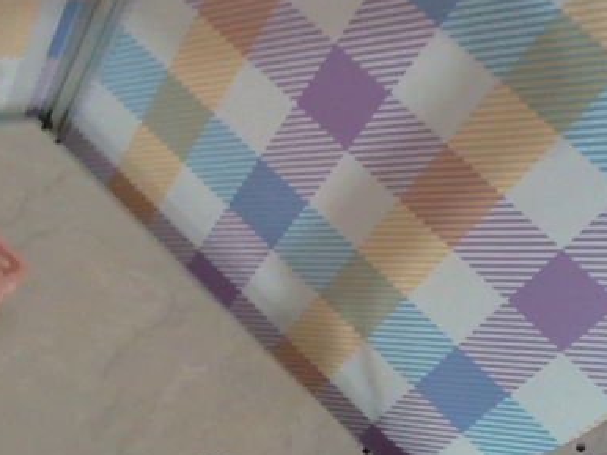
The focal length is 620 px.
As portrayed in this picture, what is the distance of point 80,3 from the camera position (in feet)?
2.795

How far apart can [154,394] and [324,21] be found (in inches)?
18.24

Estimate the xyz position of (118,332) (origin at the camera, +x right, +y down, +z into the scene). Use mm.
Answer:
(-204, 117, 686)

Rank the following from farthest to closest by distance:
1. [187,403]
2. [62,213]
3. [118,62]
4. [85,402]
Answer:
[118,62] → [62,213] → [187,403] → [85,402]

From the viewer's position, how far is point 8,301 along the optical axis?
25.09 inches

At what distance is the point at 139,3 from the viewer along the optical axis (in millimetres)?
855

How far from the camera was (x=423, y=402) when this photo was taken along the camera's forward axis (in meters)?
0.791

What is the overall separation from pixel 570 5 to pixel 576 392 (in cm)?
42.5

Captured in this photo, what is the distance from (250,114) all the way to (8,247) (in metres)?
0.352

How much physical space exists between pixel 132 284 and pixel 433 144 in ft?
1.293

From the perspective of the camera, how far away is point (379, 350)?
80.5 cm

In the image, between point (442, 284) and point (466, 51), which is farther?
point (442, 284)

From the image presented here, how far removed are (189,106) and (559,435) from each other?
2.091ft

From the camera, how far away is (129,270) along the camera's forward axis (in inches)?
30.42

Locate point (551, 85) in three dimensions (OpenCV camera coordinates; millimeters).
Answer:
(257, -146, 643)

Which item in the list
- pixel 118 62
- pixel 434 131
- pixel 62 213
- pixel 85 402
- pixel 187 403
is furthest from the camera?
pixel 118 62

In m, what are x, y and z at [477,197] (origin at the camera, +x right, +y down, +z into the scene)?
(0.199, -0.034, 0.704)

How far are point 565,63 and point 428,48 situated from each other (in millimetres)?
146

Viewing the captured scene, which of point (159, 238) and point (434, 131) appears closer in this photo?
point (434, 131)

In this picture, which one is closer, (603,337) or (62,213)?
(603,337)

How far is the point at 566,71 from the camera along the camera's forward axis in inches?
24.96

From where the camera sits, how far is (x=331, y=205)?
0.792 metres

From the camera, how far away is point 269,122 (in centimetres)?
80.6
